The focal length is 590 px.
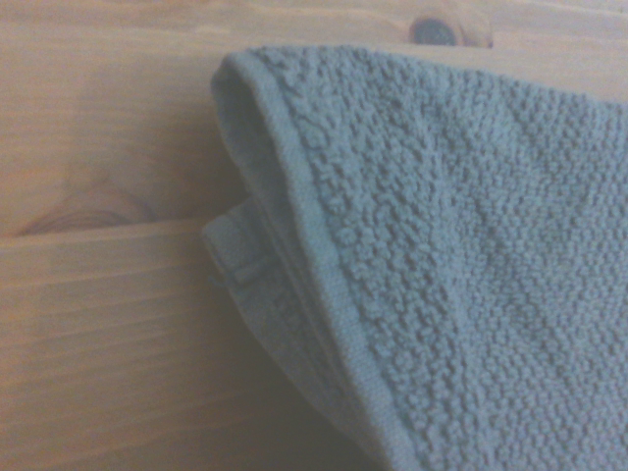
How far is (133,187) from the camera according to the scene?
141 mm

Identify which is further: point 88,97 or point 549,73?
point 549,73

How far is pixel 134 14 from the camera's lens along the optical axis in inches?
5.71

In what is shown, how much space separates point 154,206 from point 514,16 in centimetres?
15.1

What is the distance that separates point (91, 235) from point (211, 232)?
2.7 centimetres

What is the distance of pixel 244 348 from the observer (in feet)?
0.491

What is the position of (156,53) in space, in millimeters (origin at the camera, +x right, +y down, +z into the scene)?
(-38, -47, 147)

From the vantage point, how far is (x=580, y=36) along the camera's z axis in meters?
0.233

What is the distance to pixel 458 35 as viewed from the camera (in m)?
0.199

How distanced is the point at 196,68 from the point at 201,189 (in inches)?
1.24

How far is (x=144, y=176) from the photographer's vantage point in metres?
0.142

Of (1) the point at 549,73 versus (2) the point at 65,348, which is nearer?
(2) the point at 65,348

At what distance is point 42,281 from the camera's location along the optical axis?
0.129 metres

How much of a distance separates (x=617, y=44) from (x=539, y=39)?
4.9 cm

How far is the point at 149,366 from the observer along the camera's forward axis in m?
0.138

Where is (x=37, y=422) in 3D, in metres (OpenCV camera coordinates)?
(-0.057, 0.038, 0.125)

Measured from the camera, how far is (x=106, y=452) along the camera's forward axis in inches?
5.17

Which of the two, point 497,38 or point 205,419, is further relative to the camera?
point 497,38

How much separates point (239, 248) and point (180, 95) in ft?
0.141

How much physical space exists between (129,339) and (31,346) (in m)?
0.020

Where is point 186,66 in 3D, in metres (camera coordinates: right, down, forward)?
(-0.031, -0.044, 0.150)
